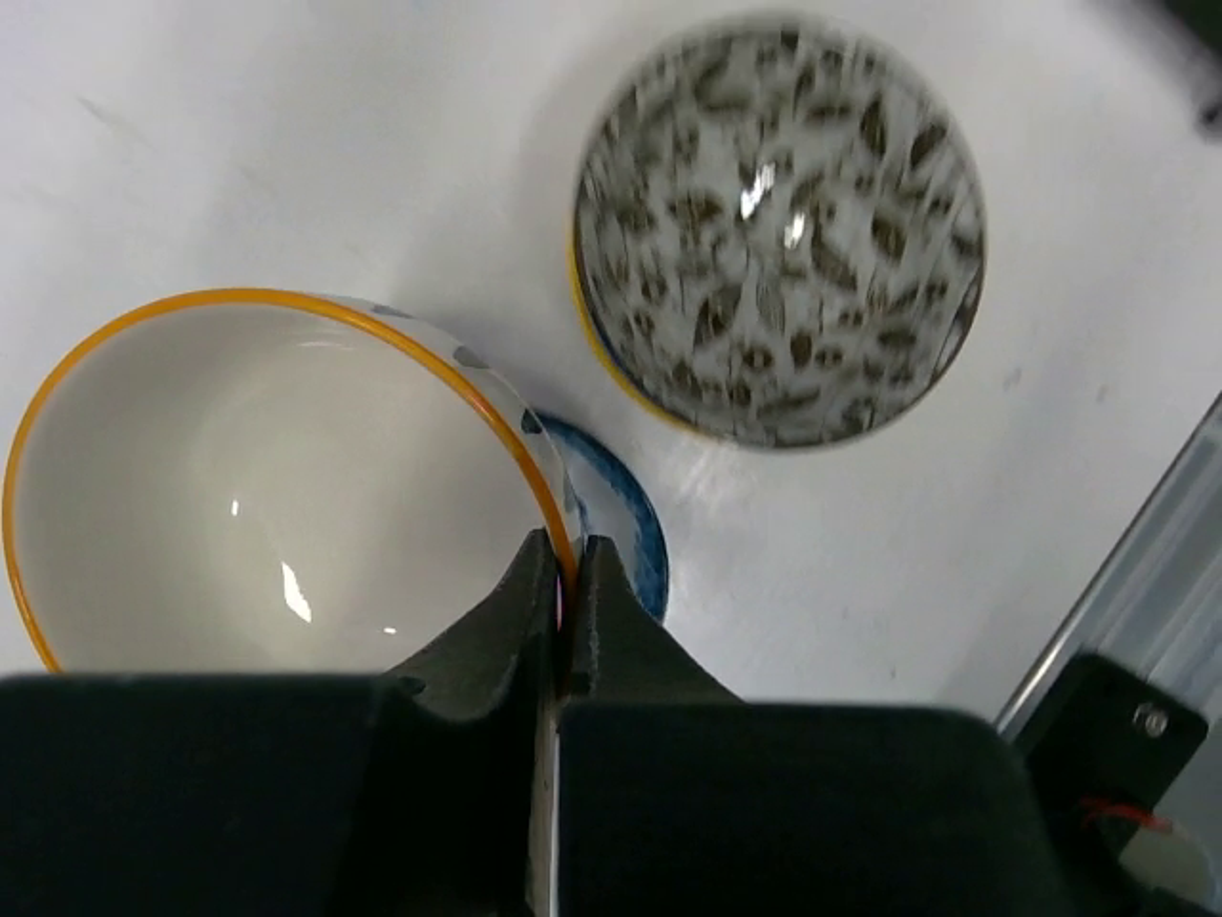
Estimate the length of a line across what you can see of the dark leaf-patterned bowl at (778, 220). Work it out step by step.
True size ≈ 11.7 cm
Edges: (575, 233), (984, 233)
Size in the image = 984 − 575 = 409 px
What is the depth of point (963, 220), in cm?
21.3
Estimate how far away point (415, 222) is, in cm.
27.5
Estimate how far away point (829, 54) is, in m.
0.208
